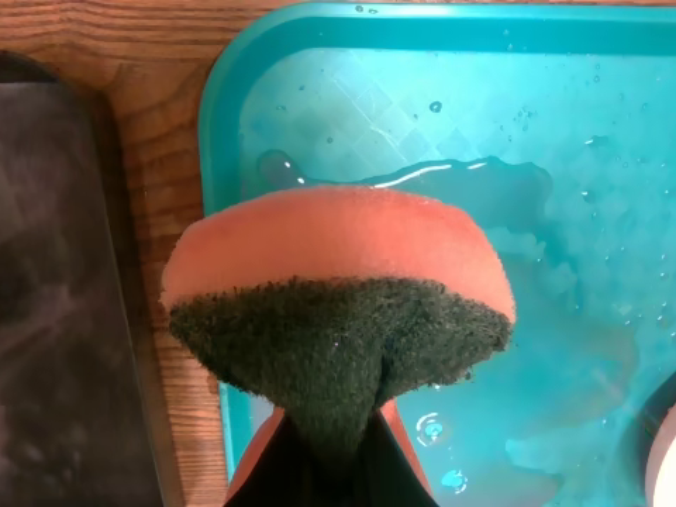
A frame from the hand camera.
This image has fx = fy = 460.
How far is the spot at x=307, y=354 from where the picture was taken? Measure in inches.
approximately 2.6 in
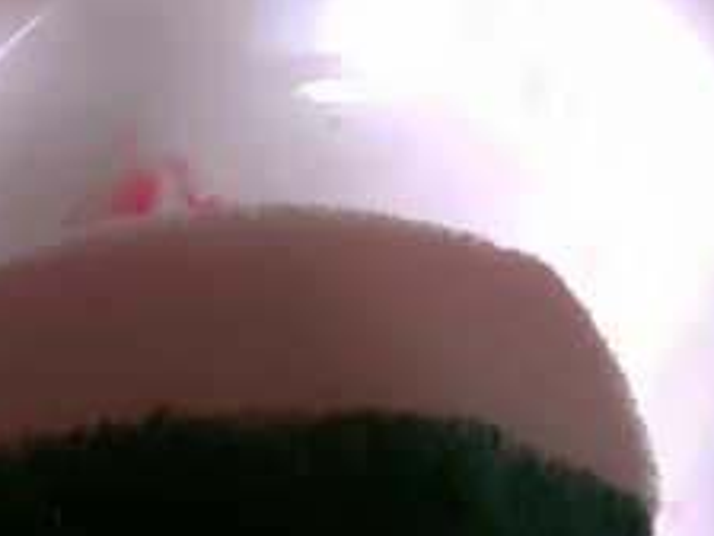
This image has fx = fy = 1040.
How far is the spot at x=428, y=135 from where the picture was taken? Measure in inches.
approximately 6.8 in
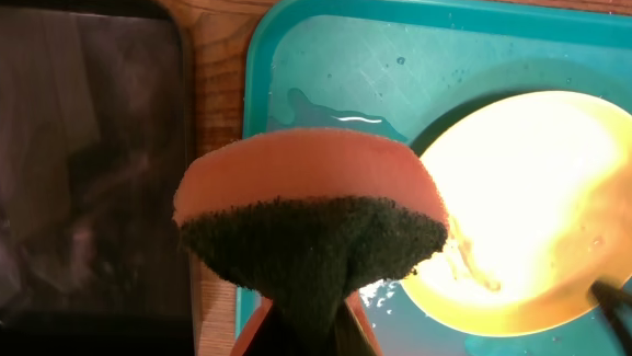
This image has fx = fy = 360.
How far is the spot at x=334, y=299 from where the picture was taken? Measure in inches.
approximately 3.1 in
